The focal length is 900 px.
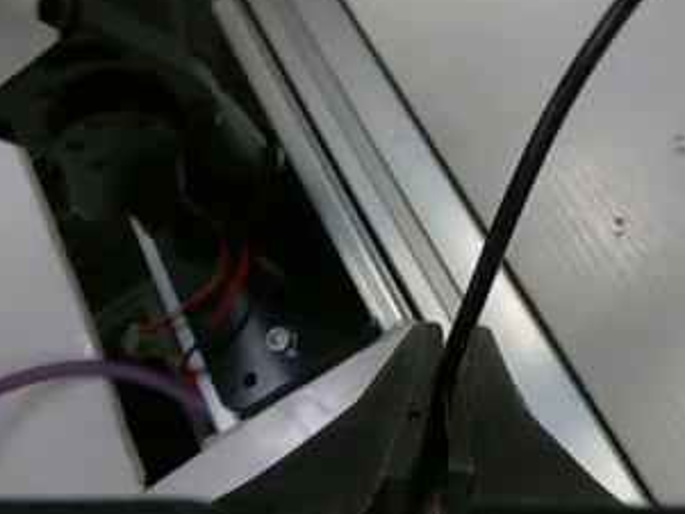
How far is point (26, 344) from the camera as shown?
41.8cm

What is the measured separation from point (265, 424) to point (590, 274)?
140 millimetres

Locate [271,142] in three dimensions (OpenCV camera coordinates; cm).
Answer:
(-2.9, -5.0, 39.3)

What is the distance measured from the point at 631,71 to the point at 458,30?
81 mm

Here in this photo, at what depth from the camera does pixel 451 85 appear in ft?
1.27

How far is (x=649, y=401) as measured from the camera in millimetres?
313

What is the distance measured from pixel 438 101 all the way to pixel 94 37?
16.7cm

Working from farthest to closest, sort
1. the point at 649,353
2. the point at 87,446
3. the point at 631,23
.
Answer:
the point at 87,446 > the point at 631,23 > the point at 649,353

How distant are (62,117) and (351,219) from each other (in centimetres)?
13.4

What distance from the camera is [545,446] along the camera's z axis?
0.299 feet

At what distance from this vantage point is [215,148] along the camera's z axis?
0.34m

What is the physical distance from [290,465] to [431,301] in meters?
0.27

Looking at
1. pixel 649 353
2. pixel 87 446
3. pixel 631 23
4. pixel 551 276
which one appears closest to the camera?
pixel 649 353

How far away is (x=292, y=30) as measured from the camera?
0.43 metres

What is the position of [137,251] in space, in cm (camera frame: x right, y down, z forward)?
(-8.8, -0.3, 41.1)

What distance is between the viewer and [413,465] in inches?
3.50

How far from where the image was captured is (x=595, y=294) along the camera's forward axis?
333mm

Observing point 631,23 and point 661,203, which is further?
point 631,23

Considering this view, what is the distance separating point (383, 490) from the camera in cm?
8.1

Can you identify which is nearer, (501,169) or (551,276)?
(551,276)

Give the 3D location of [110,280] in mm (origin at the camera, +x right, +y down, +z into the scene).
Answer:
(-100, 10, 412)

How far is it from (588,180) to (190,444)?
7.54 inches

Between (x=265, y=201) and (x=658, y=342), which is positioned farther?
(x=265, y=201)
